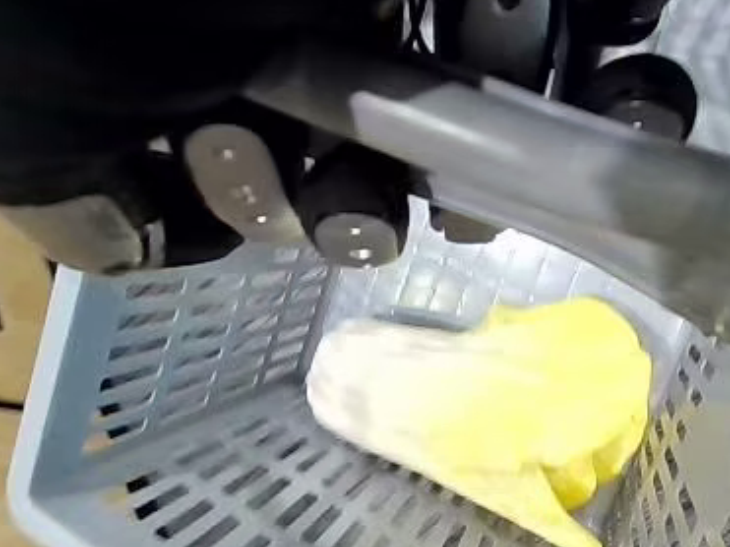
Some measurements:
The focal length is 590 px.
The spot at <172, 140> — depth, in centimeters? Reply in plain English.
The spot at <172, 140> is at a depth of 8.5 cm.

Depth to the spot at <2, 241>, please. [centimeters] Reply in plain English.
The spot at <2, 241> appears at a camera distance of 91.9 cm.

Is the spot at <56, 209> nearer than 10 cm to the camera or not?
yes

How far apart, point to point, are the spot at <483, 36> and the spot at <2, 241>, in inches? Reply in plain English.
The spot at <483, 36> and the spot at <2, 241> are 40.2 in apart.

